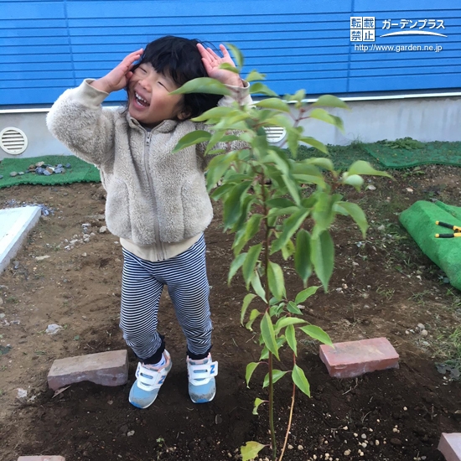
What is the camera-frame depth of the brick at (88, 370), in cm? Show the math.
Edge pixels: (47, 375), (128, 367)
Real size across the line of sight ≈ 36.5 cm
Apparent size = √((128 - 47)² + (375 - 367)²) = 81 px
Focal length ≈ 450 px
Distance = focal length × real size / apparent size = 450 × 36.5 / 81 = 202.8 cm
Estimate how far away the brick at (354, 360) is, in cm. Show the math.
Edge pixels: (323, 363), (397, 353)
Real size across the line of sight ≈ 33.7 cm
Apparent size = √((397 - 323)² + (363 - 353)²) = 75 px
Distance = focal length × real size / apparent size = 450 × 33.7 / 75 = 202.2 cm
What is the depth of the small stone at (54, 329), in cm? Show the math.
Edge pixels: (45, 330), (62, 327)
Real size across the line of sight ≈ 9.3 cm
Apparent size = √((62 - 45)² + (330 - 327)²) = 17 px
Distance = focal length × real size / apparent size = 450 × 9.3 / 17 = 246.2 cm
